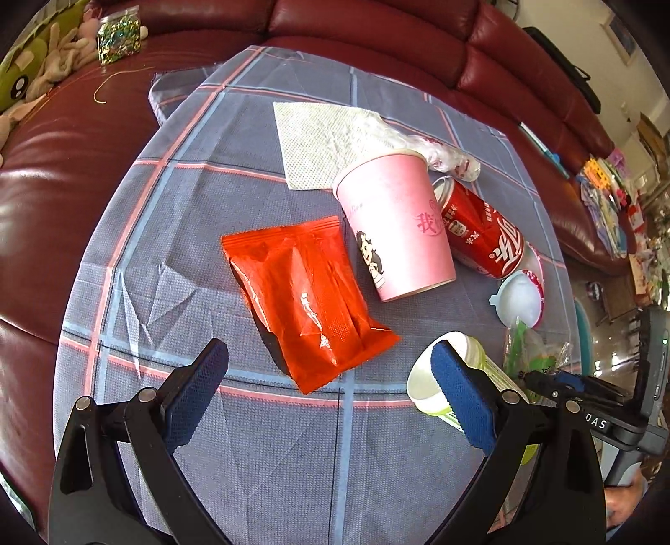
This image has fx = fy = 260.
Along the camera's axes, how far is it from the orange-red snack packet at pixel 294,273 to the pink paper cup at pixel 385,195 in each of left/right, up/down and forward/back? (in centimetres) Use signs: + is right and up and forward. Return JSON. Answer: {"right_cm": 5.4, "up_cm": 4.6, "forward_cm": -1.0}
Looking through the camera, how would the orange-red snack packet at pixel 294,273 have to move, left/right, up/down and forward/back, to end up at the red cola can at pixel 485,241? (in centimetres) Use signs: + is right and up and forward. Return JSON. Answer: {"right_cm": 14.4, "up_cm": 2.5, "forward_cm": 1.8}
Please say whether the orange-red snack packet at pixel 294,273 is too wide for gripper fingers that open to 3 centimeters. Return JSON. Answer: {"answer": true}
